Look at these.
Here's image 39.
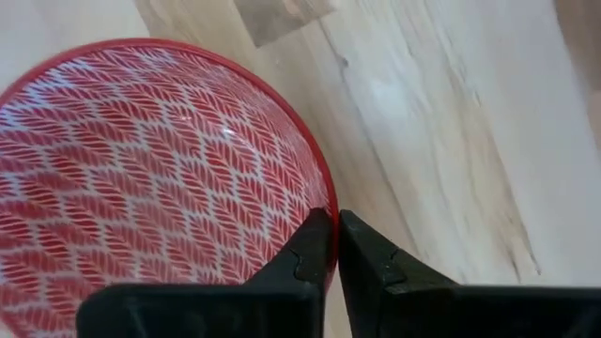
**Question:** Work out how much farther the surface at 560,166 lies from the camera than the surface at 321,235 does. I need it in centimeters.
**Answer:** 6.4 centimeters

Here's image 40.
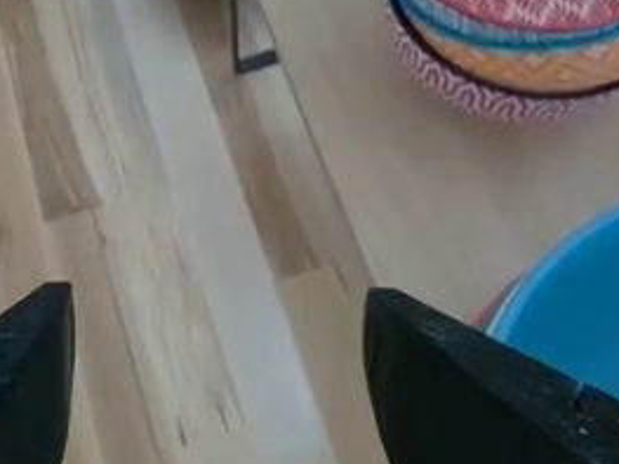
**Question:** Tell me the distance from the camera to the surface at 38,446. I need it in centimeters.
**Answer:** 8.3 centimeters

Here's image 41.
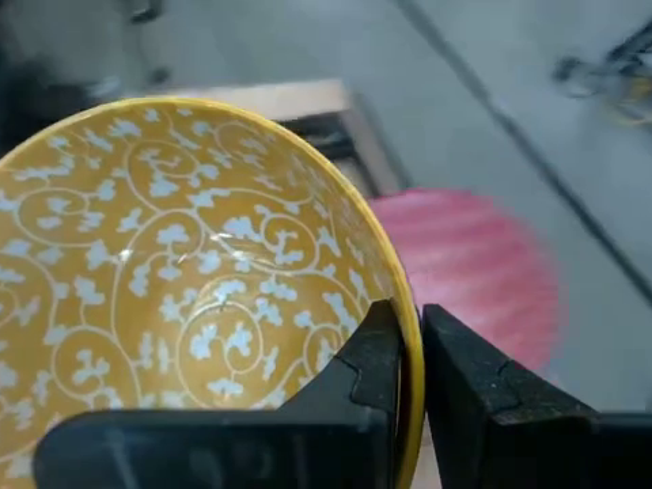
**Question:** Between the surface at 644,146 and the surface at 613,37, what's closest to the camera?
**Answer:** The surface at 644,146

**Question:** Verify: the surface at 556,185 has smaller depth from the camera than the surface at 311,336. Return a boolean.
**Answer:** False

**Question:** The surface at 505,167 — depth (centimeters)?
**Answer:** 189.9 centimeters

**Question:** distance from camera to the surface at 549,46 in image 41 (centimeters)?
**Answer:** 255.4 centimeters

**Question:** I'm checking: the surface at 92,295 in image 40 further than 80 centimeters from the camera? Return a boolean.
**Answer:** False

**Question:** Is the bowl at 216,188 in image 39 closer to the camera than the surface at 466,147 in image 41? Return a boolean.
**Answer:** True

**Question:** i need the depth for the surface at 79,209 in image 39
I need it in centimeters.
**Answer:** 12.8 centimeters

